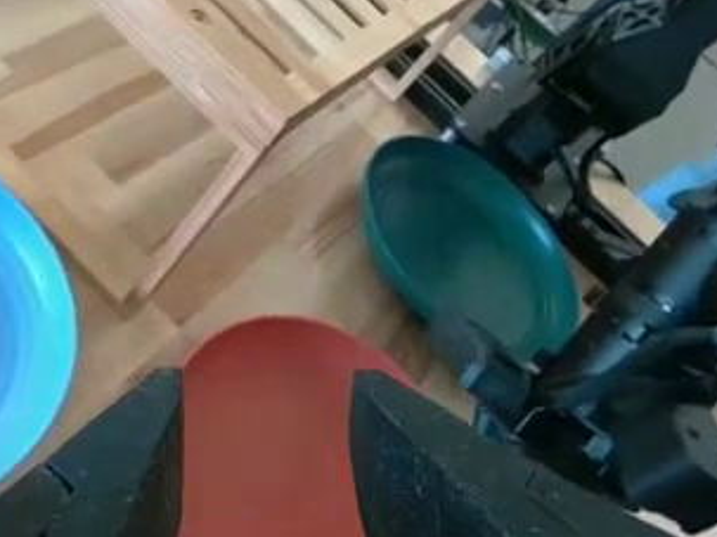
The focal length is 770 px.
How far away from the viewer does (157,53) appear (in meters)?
0.311

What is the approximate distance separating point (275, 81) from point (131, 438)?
253mm

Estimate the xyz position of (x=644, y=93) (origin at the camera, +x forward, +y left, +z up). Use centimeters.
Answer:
(63.9, -21.4, 13.4)

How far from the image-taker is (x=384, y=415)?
93 millimetres

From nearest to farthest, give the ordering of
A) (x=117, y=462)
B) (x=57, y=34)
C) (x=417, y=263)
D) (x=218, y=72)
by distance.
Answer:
(x=117, y=462)
(x=218, y=72)
(x=57, y=34)
(x=417, y=263)

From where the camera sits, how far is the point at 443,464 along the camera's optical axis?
0.079 m

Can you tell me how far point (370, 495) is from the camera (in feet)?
0.323

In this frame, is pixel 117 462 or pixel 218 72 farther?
pixel 218 72

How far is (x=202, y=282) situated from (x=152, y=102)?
150mm

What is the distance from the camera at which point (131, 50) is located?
1.770ft

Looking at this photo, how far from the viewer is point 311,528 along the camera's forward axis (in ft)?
1.335

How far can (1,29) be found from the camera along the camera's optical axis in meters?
0.468

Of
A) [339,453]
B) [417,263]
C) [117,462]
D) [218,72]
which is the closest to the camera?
[117,462]

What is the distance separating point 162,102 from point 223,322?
180mm

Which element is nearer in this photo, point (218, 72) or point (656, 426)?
point (218, 72)

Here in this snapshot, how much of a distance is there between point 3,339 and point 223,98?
0.160 m

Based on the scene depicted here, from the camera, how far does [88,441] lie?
7.6cm

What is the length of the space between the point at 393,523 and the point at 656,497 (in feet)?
1.013

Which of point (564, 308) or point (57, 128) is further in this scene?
point (564, 308)

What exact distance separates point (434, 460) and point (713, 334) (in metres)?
0.291

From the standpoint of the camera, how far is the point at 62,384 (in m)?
0.329

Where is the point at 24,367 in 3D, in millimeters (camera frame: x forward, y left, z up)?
(340, 157, -47)

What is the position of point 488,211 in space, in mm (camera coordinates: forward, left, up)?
(667, -103, 47)
